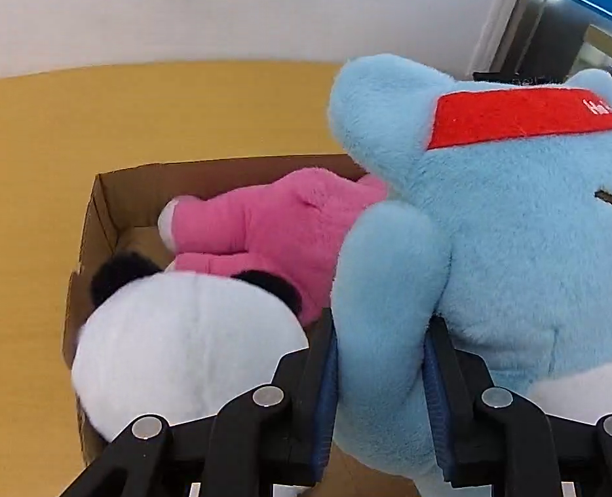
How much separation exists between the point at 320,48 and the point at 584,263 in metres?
0.87

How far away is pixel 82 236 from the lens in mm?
300

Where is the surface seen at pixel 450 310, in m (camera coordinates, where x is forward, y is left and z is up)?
(0.099, -0.037, -0.017)

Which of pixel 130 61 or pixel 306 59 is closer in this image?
pixel 130 61

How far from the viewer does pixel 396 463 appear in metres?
0.11

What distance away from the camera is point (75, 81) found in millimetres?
641

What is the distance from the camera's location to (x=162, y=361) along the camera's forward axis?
0.652 ft

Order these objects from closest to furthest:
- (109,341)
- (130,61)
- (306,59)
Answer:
(109,341) < (130,61) < (306,59)

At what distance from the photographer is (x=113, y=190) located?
37.0 centimetres

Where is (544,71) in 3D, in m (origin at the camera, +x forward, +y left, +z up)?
(0.866, -0.630, 0.475)

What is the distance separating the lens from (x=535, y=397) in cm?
9.2

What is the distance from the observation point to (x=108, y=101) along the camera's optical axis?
60.5cm

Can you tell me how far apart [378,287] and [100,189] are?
1.147 ft

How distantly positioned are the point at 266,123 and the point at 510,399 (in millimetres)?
609

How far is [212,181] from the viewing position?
40.1 cm

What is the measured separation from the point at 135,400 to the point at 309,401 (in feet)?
0.50

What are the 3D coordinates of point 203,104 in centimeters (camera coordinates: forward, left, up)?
(63.8, 18.1, 23.7)

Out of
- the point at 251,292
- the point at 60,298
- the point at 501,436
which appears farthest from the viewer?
the point at 60,298

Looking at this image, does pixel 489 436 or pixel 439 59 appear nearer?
pixel 489 436

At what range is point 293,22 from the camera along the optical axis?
0.77 metres

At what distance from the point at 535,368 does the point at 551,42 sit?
3.573 ft

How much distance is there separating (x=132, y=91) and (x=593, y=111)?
2.369ft

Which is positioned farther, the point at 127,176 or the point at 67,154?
the point at 67,154
